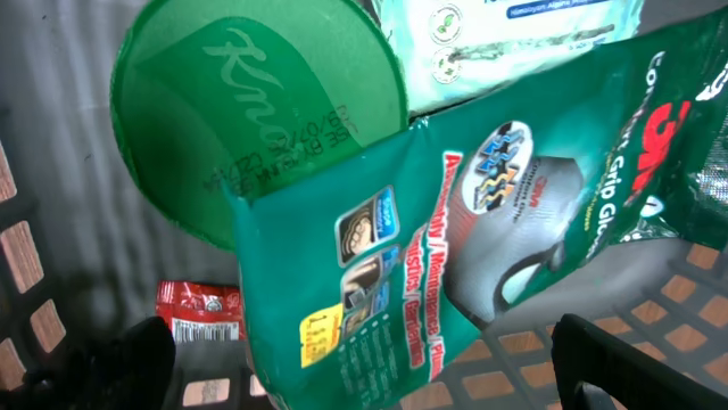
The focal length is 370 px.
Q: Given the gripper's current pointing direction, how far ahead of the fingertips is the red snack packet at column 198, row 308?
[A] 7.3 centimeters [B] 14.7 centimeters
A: [A] 7.3 centimeters
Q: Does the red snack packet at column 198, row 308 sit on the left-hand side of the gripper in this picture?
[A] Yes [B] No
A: [A] Yes
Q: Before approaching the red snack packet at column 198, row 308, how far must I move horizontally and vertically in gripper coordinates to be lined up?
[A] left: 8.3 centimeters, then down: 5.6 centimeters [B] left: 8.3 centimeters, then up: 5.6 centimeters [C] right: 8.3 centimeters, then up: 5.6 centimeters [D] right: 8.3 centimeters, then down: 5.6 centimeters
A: [A] left: 8.3 centimeters, then down: 5.6 centimeters
